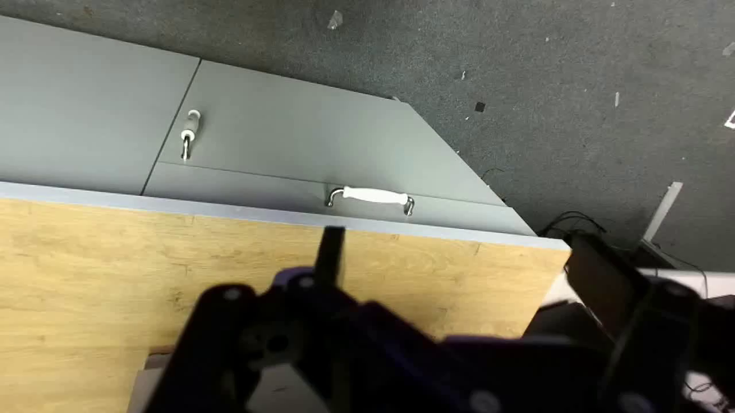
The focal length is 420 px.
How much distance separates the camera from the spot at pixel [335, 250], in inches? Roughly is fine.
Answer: about 5in
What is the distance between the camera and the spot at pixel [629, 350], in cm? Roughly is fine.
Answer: about 9cm
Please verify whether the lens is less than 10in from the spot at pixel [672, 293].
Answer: yes
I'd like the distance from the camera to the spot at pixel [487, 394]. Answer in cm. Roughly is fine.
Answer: about 7cm
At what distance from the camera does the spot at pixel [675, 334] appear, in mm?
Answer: about 91mm
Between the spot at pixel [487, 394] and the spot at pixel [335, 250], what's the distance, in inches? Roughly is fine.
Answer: about 3in
